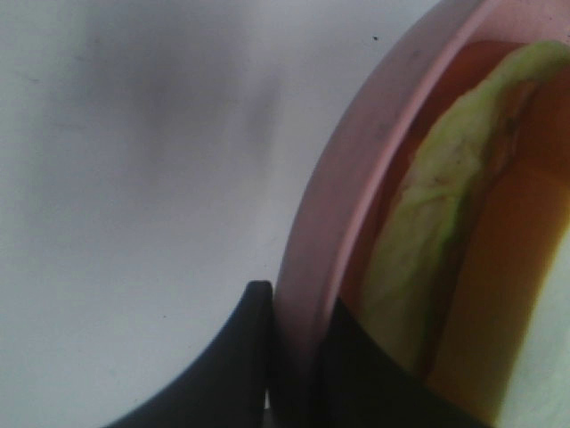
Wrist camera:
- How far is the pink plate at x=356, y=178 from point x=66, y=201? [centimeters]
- 17.0 centimeters
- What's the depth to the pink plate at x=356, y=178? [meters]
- 0.083 meters
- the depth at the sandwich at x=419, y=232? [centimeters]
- 11.2 centimeters
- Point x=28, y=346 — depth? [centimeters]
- 21.1 centimeters
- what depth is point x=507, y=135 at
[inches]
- 4.3 inches
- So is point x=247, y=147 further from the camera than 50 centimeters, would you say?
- no
